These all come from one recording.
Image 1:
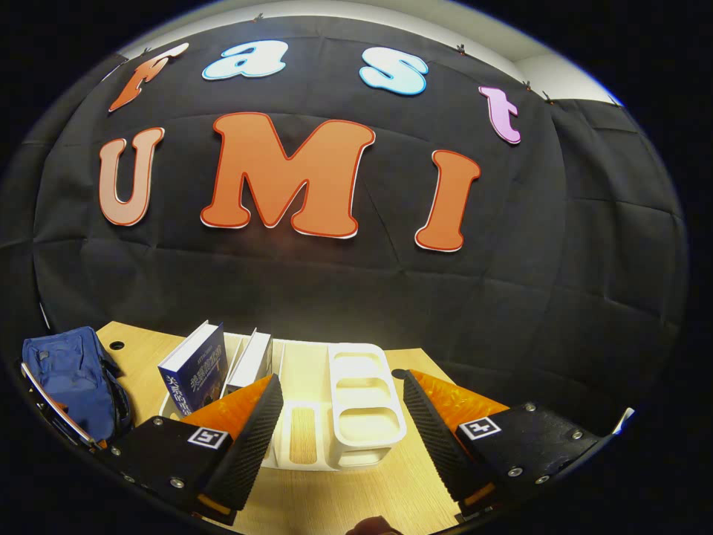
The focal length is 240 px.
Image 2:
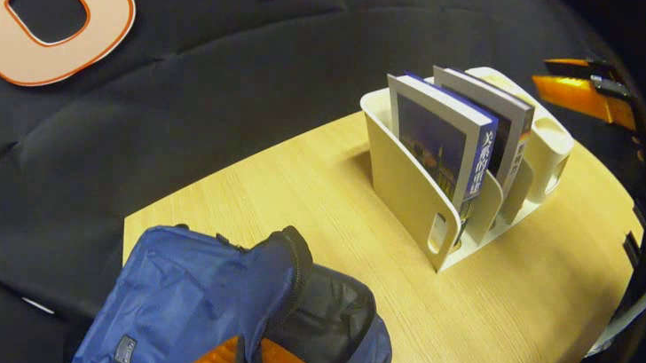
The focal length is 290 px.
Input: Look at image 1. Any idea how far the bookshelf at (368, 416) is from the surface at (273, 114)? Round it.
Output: 67 centimeters
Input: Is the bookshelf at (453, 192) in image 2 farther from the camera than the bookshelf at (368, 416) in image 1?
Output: yes
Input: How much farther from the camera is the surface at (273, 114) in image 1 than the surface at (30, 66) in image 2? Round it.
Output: 17 centimeters
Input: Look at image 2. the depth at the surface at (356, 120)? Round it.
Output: 76 centimeters
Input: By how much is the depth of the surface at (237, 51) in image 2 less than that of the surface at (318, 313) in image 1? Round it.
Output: 14 centimeters
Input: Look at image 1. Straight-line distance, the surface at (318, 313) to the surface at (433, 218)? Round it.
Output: 40 centimeters
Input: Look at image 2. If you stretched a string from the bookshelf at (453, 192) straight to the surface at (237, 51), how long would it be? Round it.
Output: 45 centimeters
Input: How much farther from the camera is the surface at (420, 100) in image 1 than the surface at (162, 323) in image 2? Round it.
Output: 17 centimeters
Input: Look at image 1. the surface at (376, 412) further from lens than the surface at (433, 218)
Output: no
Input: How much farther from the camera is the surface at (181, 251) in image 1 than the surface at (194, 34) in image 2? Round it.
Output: 7 centimeters
